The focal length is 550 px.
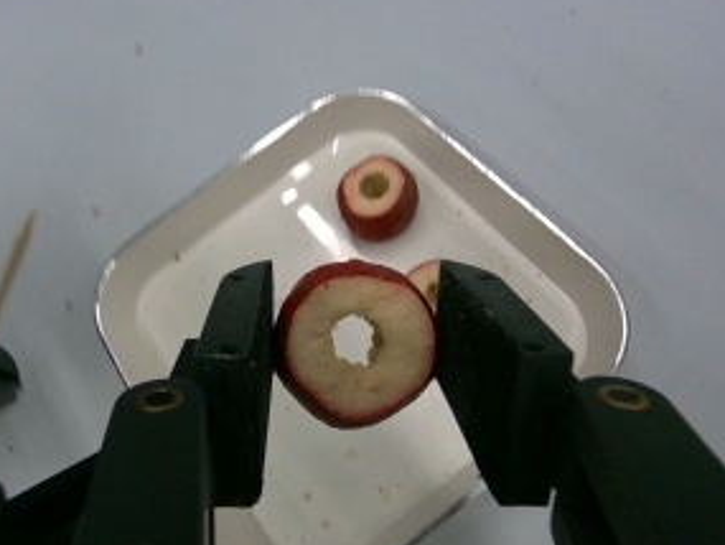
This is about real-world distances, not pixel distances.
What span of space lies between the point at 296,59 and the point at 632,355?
7.60 inches

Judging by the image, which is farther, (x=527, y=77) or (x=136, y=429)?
(x=527, y=77)

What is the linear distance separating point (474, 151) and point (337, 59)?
84 mm

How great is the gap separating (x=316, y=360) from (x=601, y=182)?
0.171 meters

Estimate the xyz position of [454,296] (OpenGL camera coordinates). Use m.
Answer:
(0.015, -0.004, -0.092)

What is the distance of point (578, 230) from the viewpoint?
210mm

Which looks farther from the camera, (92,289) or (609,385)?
(92,289)

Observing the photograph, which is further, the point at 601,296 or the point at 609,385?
the point at 601,296

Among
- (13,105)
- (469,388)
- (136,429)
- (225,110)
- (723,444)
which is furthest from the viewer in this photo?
(13,105)

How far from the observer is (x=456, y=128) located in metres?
0.235

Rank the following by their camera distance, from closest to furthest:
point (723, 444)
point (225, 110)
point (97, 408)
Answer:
point (723, 444) → point (97, 408) → point (225, 110)

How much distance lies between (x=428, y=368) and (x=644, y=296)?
5.55 inches

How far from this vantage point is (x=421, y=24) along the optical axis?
0.262 m

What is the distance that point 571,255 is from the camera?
0.189 metres

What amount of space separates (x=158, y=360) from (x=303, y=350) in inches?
5.83

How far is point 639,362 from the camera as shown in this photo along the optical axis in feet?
0.619

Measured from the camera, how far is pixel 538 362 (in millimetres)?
71

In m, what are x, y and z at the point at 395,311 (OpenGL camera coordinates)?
(0.005, -0.006, -0.084)

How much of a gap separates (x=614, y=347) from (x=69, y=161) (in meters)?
0.251

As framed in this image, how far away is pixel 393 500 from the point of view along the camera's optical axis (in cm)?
17.9

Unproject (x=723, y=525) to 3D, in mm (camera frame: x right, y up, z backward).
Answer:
(31, -22, -51)

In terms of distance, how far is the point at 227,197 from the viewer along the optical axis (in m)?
0.228

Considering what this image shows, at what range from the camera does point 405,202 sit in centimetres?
20.1
